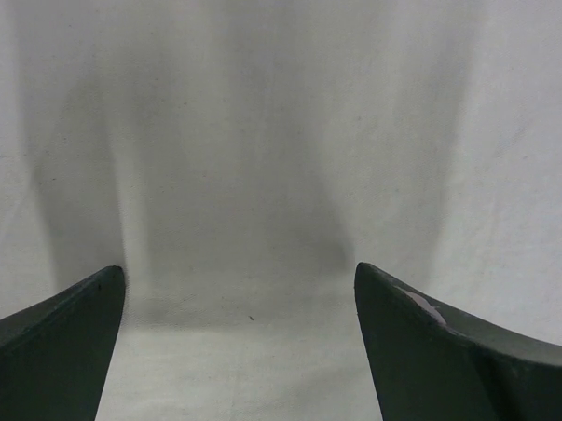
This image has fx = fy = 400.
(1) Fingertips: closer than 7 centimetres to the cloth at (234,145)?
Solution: Yep.
